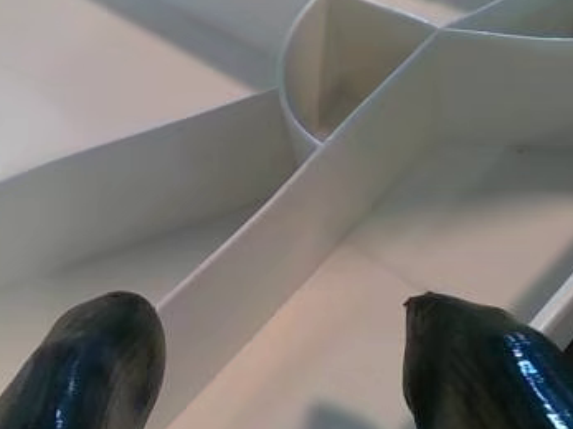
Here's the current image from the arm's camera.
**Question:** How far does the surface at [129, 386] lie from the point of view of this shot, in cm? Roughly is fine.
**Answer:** 8

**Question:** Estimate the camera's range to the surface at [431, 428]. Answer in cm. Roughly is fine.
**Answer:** 9

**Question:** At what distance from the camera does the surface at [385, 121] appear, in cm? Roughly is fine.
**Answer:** 14

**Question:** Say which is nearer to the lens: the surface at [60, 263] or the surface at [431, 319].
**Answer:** surface at [431, 319]

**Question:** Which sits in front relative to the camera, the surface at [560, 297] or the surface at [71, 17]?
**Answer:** surface at [560, 297]

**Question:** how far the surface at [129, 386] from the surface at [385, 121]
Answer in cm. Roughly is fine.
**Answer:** 8

